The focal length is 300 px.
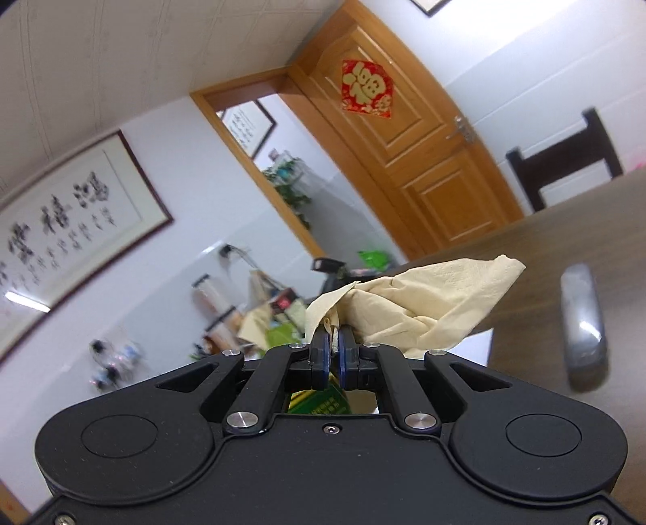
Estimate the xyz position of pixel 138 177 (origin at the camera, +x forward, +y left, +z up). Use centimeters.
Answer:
(119.9, 93.5, 40.3)

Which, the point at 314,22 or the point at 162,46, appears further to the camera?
the point at 314,22

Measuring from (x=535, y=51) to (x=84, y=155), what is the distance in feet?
7.849

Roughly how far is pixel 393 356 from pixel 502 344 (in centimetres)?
29.5

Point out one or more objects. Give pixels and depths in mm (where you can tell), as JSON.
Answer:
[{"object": "box", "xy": [319, 401]}, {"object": "crumpled beige tissue", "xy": [423, 306], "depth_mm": 156}, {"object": "cluttered desk", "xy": [261, 314], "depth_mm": 659}]

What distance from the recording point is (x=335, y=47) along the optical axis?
1.616 meters

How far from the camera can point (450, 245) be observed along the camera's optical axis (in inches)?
78.62

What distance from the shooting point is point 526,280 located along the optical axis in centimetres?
37.3

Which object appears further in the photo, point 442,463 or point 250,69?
point 250,69

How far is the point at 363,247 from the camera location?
8.957ft

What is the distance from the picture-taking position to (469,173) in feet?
5.384

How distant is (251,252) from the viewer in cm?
143.5

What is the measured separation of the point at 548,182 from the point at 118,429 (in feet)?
3.656

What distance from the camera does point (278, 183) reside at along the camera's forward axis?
9.205 feet

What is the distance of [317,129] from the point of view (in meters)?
2.127

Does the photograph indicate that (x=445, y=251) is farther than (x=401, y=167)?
No

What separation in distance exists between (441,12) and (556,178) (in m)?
1.237

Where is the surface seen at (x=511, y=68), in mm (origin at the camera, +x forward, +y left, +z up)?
(1178, -982, 1058)
